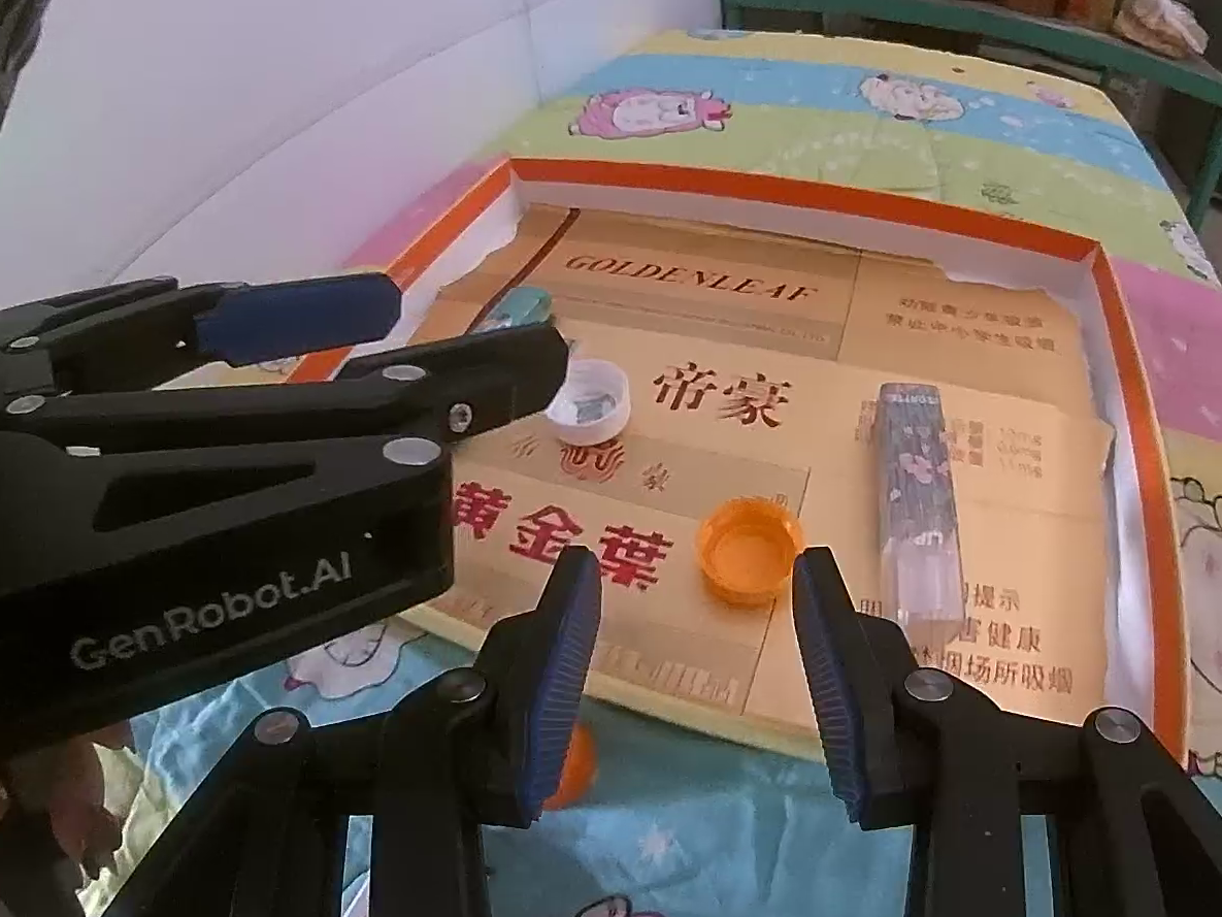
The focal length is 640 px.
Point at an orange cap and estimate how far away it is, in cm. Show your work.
Position in the image: (750, 550)
Edges: (723, 604), (766, 498)
Apparent size = √((766 - 723)² + (604 - 498)²) = 114 px
True size ≈ 3.3 cm
Depth = focal length × true size / apparent size = 640 × 3.3 / 114 = 18.5 cm
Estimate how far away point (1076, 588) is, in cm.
16.6
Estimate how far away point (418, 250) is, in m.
0.260
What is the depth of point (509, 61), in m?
0.431
